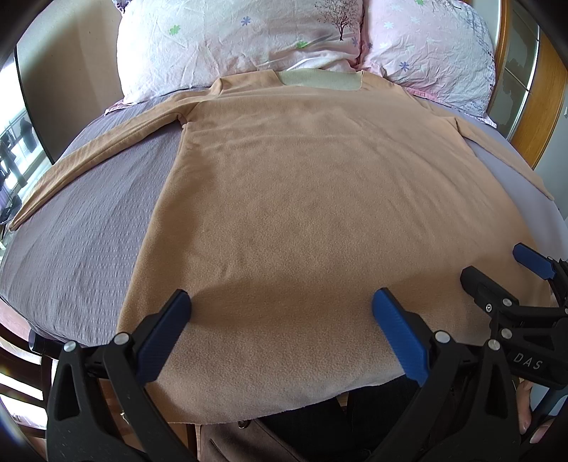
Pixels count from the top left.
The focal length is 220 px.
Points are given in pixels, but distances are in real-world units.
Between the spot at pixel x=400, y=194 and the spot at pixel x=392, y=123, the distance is 174 millimetres.
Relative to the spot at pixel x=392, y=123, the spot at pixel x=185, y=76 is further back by 76 millimetres.
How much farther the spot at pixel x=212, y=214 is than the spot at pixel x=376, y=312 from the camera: 51 millimetres.
